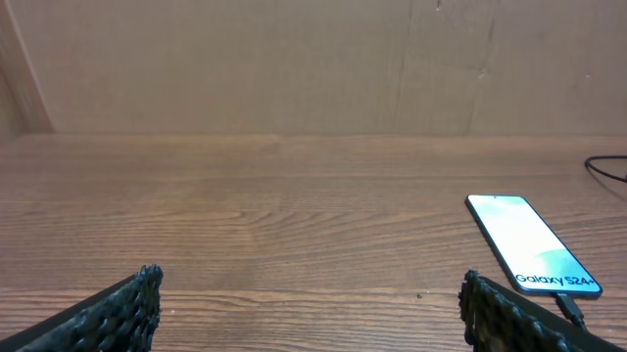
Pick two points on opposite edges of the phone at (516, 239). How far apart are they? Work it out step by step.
Real size ≈ 15.1 cm
Edges: (478, 195), (563, 293)
Size in pixels = √((563 - 478)² + (293 - 195)²) = 130 px
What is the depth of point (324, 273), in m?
0.32
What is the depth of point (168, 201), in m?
0.42
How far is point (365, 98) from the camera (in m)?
0.59
